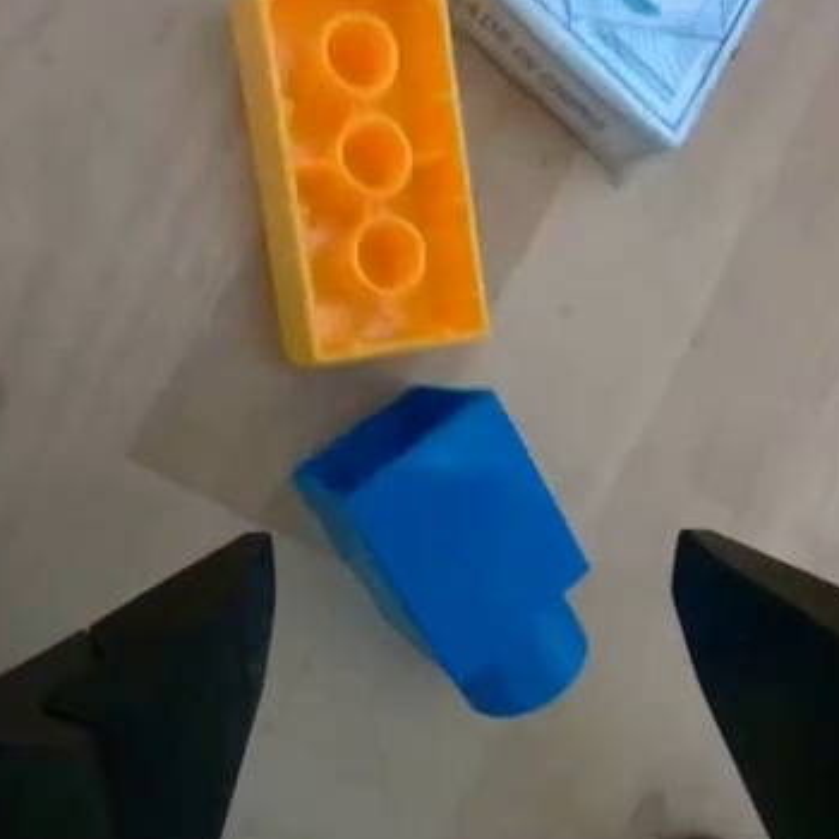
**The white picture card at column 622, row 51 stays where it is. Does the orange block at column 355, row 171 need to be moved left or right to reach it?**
right

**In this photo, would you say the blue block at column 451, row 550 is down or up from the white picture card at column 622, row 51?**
down

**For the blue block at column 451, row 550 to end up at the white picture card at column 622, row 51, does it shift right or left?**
right

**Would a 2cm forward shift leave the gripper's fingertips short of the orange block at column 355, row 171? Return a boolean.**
true

